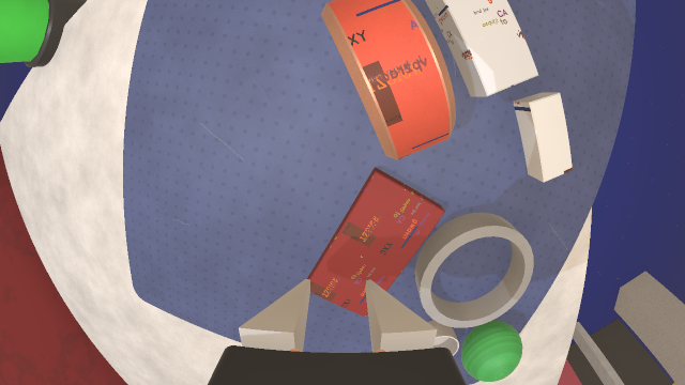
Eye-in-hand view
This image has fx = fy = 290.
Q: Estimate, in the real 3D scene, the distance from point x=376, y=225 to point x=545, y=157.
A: 0.124 meters.
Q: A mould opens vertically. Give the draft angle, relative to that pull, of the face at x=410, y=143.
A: 37 deg.
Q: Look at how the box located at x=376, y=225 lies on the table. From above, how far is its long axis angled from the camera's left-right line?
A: 61 deg.
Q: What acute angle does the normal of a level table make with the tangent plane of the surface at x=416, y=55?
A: 90 deg.
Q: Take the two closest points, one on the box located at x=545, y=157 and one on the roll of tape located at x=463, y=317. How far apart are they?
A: 0.038 meters.
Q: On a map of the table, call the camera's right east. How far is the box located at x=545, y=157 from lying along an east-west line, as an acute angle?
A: 69 deg.
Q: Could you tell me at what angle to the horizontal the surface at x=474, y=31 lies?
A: 0 deg.
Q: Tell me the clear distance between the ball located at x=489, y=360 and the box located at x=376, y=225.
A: 0.090 meters.
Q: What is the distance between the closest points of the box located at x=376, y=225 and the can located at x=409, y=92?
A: 0.022 meters.
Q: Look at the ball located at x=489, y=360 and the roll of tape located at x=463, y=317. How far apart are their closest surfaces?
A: 0.009 meters.
